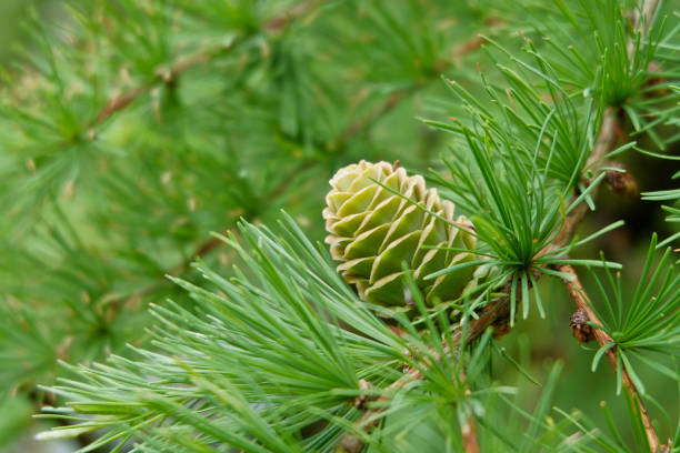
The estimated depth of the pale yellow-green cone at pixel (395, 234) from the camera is 16.6 centimetres.
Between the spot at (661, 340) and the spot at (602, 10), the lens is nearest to the spot at (661, 340).
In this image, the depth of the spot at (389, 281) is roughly 16.5 centimetres.
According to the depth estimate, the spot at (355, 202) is 16.9 centimetres from the camera.
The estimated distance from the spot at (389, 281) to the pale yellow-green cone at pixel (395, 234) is 0.8 centimetres.
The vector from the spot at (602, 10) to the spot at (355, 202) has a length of 5.9 centimetres.
